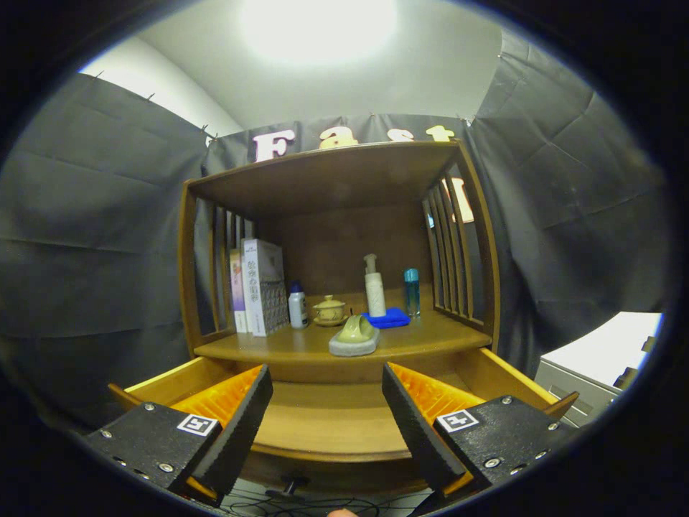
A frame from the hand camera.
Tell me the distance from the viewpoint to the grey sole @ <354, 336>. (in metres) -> roughly 0.339m
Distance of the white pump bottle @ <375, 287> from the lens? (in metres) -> roughly 0.579m
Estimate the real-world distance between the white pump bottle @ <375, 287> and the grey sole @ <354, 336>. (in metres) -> roughly 0.253m
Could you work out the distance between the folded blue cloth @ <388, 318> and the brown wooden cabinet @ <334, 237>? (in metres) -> roughly 0.320m
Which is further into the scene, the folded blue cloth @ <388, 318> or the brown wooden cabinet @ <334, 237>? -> the brown wooden cabinet
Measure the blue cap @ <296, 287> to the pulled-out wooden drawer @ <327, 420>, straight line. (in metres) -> roughly 0.357m
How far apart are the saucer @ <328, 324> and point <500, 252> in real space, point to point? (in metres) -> roughly 1.000m
